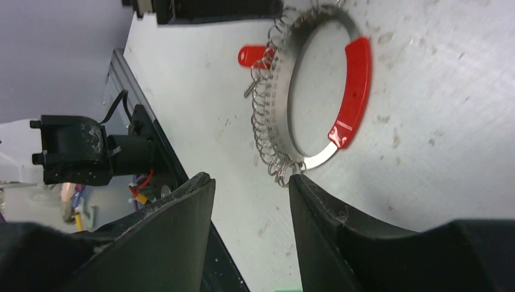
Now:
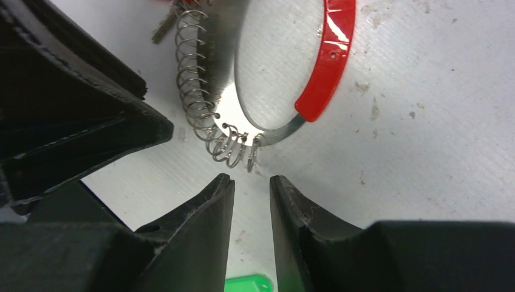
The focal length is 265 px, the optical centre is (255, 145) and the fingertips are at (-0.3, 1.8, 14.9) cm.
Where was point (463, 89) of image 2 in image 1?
[482, 115]
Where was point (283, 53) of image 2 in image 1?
[323, 97]
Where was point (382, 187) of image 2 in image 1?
[409, 213]
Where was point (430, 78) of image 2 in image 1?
[445, 108]
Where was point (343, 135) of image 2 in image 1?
[370, 161]
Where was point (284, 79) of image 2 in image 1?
[323, 116]
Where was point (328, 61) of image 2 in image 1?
[351, 99]
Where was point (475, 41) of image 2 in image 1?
[484, 71]
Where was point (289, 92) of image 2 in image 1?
[326, 127]
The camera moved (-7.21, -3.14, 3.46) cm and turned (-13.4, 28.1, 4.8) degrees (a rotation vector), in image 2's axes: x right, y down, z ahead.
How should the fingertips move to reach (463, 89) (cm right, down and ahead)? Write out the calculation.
Match in image 1: (482, 115)
Lens distortion: small
Without the rotation = (482, 115) rotated by (13.4, -28.1, -4.8) degrees = (315, 52)
Shift in x = 315 − 463 = -148 px
Pixels from centre = 315 − 255 = 60 px
Depth = (focal length × move right − pixels from centre × move ahead) / shift = (265 × (-7.21) − 60 × 3.46) / (-148) = (-1910.65 − 207.6) / (-148) = -2118.25 / (-148) = 14.3 cm
Right of the camera ≈ 11.4 cm
Down from the camera ≈ -3.1 cm
From the fingertips = (right, down, depth) − fingertips = (11.4, -3.1, 14.3) − (-0.3, 1.8, 14.9) = (11.7, -4.9, -0.6) cm
Between the fingers? no
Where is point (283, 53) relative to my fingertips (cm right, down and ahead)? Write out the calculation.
Match in image 1: (323, 97)
Lens distortion: small
Without the rotation = (323, 97) rotated by (13.4, -28.1, -4.8) degrees = (182, 27)
Shift in x = 182 − 283 = -101 px
Pixels from centre = 182 − 255 = -73 px
Depth = (focal length × move right − pixels from centre × move ahead) / shift = (265 × (-7.21) − (-73) × 3.46) / (-101) = (-1910.65 − (-252.58)) / (-101) = -1658.07 / (-101) = 16.4 cm
Right of the camera = (x − centre x) × depth / focal length = (283 − 255) × 16.4 / 265 = 1.7 cm
Down from the camera = (y − centre y) × depth / focal length = (53 − 145) × 16.4 / 265 = -5.7 cm
From the fingertips = (right, down, depth) − fingertips = (1.7, -5.7, 16.4) − (-0.3, 1.8, 14.9) = (2.0, -7.5, 1.5) cm
Between the fingers? no
